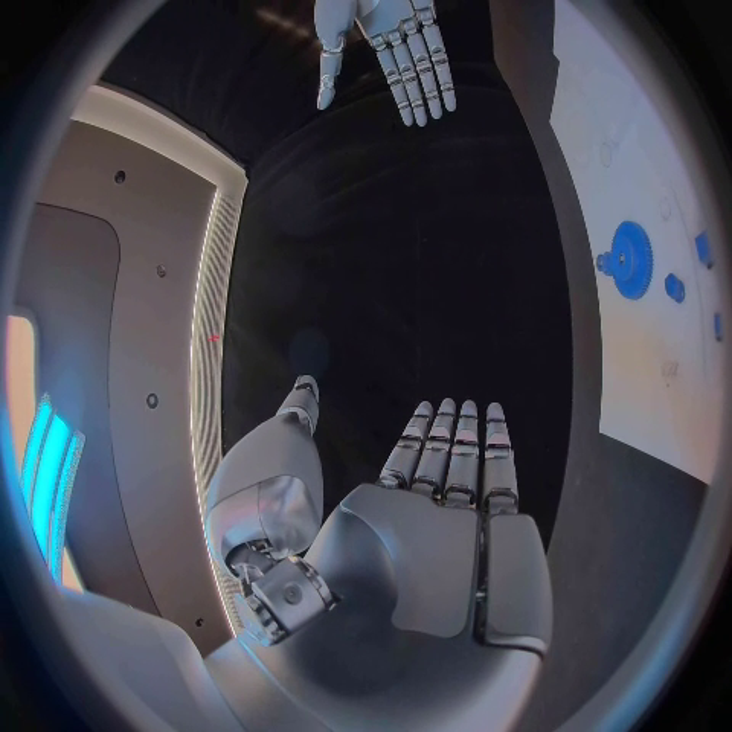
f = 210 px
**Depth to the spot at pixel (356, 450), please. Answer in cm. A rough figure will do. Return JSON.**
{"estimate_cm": 69}

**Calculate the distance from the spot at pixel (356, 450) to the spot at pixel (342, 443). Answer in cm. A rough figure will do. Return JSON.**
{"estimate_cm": 6}

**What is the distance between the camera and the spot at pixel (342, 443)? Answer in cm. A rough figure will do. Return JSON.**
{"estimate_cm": 72}

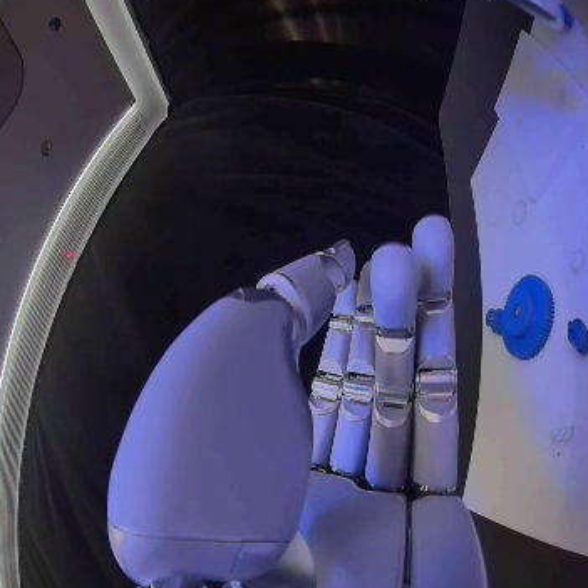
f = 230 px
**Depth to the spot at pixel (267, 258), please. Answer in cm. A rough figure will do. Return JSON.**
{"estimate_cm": 73}

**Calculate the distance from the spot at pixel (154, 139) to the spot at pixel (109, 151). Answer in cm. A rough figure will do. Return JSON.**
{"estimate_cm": 27}

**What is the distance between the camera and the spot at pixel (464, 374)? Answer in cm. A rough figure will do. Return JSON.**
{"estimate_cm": 24}

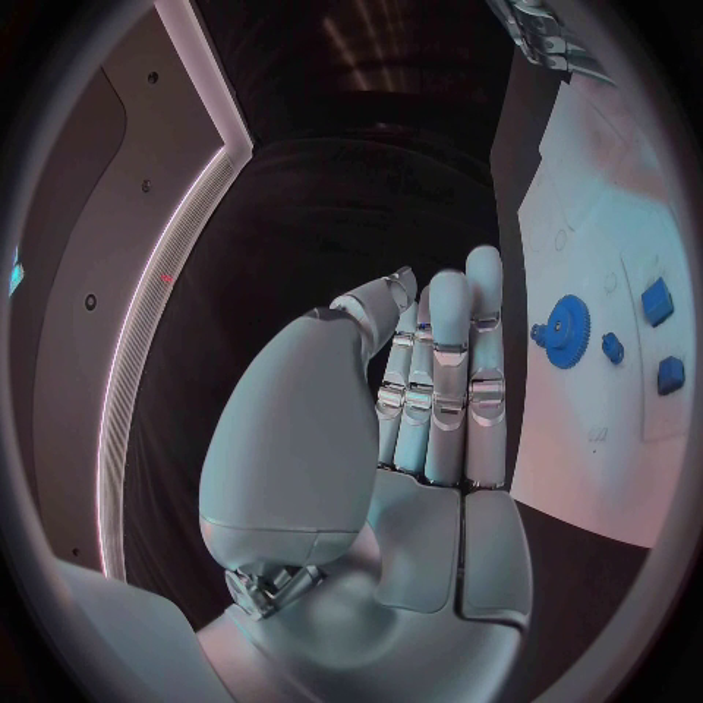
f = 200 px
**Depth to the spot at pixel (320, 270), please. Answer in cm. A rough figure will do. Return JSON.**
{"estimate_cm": 73}

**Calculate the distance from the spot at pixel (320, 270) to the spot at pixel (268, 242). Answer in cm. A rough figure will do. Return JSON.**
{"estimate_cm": 31}

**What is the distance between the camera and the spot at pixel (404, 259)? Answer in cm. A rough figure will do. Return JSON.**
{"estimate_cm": 68}

